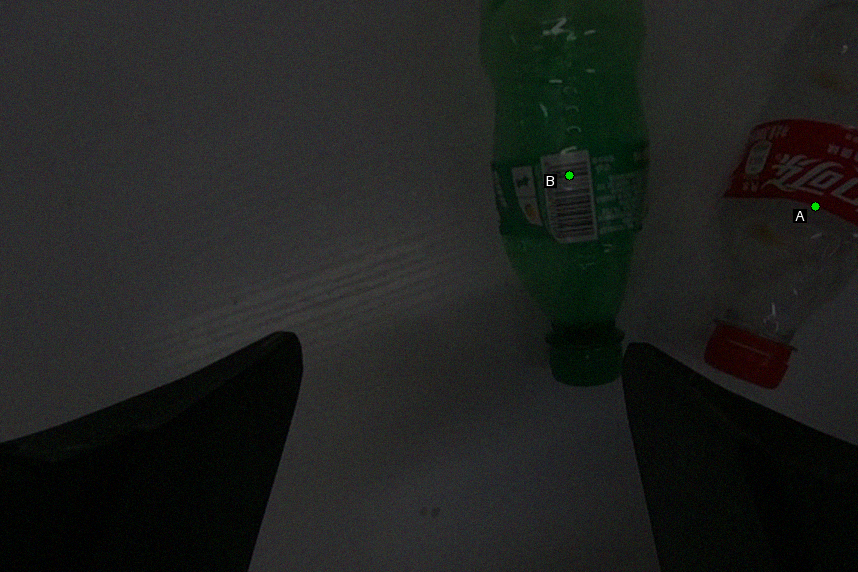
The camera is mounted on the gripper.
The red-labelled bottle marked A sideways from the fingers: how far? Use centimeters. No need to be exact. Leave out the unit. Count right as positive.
+12
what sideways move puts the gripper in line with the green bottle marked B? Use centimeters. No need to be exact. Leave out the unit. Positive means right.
+4
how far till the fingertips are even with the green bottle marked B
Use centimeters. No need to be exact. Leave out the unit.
8
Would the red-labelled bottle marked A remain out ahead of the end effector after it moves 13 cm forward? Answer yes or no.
no
